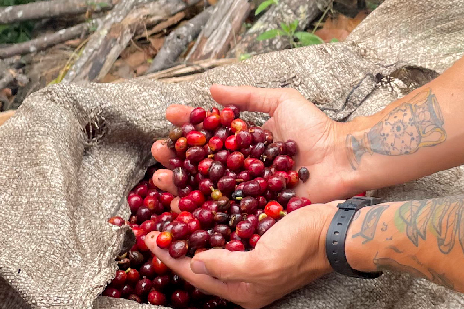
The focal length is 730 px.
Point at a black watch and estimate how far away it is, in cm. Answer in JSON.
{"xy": [342, 236], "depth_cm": 58.5}
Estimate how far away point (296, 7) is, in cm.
105.6
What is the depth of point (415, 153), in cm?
67.0
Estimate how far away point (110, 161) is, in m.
0.754
